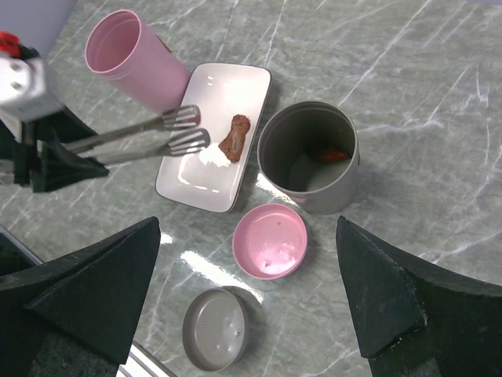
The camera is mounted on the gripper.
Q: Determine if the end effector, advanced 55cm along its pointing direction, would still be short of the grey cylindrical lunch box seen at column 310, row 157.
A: no
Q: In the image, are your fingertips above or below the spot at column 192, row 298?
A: above
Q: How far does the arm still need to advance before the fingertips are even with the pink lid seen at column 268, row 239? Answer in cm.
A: 15.6cm
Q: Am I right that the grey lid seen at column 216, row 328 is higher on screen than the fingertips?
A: no
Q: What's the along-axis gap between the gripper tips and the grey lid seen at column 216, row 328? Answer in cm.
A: 5.1cm
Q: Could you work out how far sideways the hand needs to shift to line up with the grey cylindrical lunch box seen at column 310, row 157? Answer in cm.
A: right: 8.4cm
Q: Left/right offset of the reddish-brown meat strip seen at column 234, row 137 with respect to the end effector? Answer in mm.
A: left: 34mm
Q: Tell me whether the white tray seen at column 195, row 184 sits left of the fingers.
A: yes
